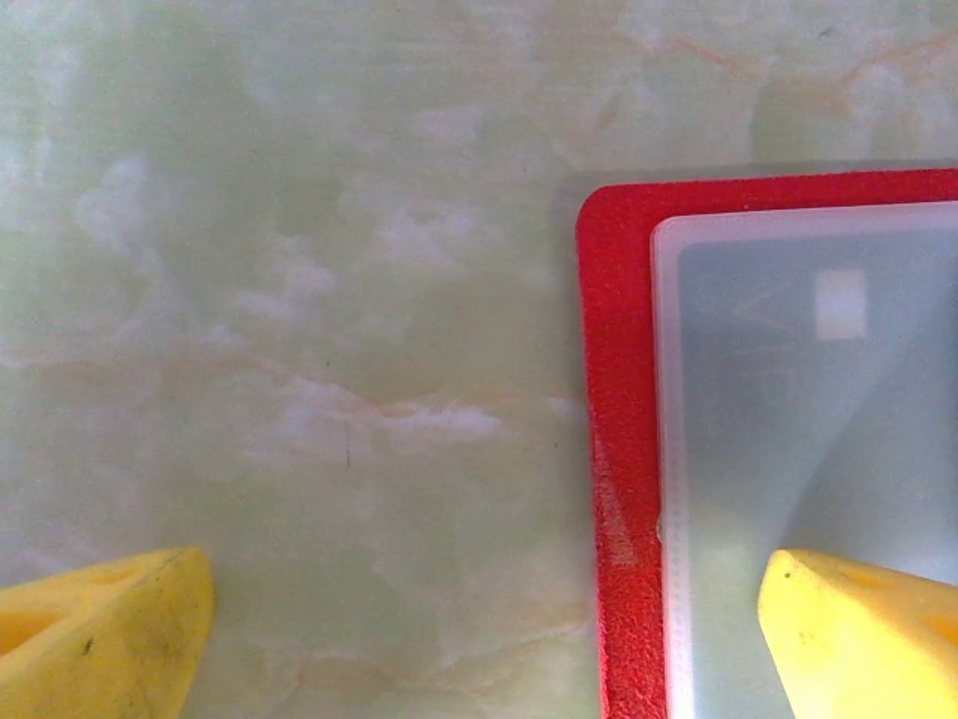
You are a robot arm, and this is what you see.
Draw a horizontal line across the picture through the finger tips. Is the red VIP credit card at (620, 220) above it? Yes.
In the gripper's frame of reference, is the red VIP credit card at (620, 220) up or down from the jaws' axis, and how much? Up 46 mm.
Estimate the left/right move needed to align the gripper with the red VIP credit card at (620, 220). Right 21 mm.
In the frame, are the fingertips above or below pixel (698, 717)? Above.
